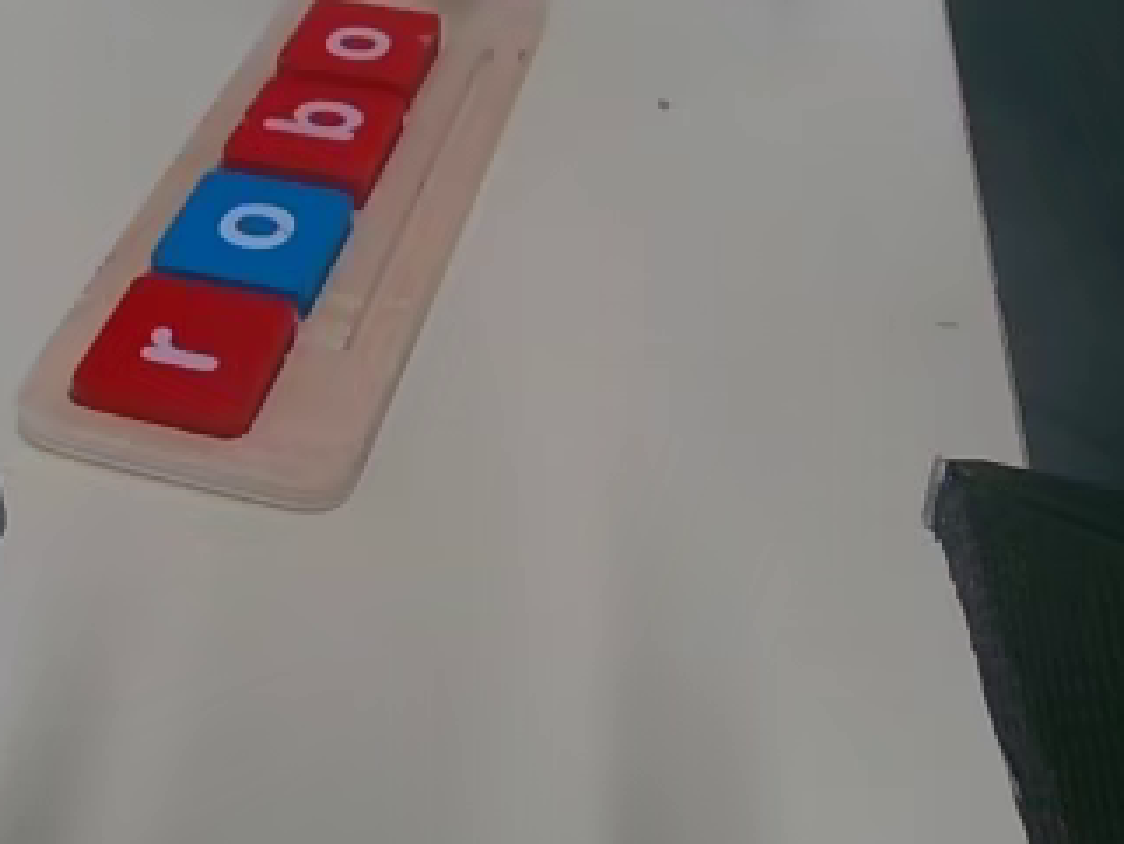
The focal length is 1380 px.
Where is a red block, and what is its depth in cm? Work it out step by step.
Position in the image: (187, 358)
Edges: (100, 334), (275, 373)
Size in pixels = sqrt((275 - 100)^2 + (373 - 334)^2) = 179 px
True size: about 3.5 cm
Depth = focal length * true size / size in pixels = 1380 * 3.5 / 179 = 27.0 cm
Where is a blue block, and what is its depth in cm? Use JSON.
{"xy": [250, 229], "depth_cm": 27.9}
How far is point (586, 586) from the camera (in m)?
0.22
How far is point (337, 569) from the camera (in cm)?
22.7
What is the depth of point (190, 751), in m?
0.20
